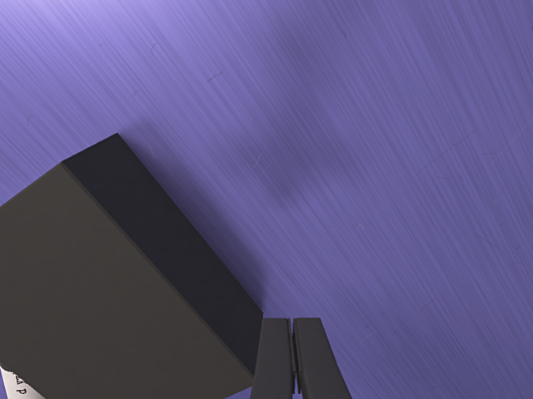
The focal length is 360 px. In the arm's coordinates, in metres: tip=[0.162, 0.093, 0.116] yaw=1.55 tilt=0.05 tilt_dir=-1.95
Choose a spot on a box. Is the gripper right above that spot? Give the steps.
Box: at (117, 289)
Spot straight below the gripper: (286, 241)
Gap right in the picture ~ -0.064 m
Gap up in the picture ~ 0.004 m
Picture right, in the arm's axes = (cos(yaw), sin(yaw)) = (cos(1.55), sin(1.55)) = (0.021, 1.000)
Picture up, in the arm's axes = (-sin(yaw), cos(yaw)) = (-1.000, 0.021)
Move = gap right * picture right + gap up * picture up = -0.064 * (0.021, 1.000) + 0.004 * (-1.000, 0.021) = (-0.005, -0.064) m
Target = tip + move = (0.162, 0.093) + (-0.005, -0.064) = (0.157, 0.029) m
Distance to move = sqrt((-0.005)**2 + (-0.064)**2) = 0.064 m
Lined up (within 0.02 m)? 0.064 >= 0.02, so no
